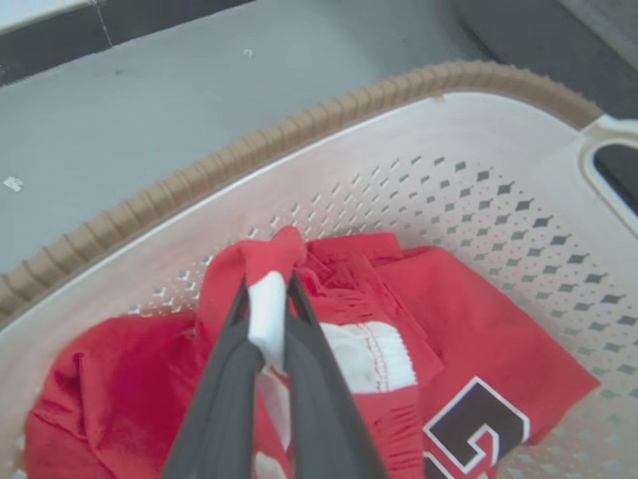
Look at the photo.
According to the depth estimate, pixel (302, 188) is 164 mm from the camera.
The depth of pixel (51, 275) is 97 mm.
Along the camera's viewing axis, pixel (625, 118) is 244 mm out.
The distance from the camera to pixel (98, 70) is 293 mm.
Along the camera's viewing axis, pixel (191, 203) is 121 mm out.
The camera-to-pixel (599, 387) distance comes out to 176 mm.
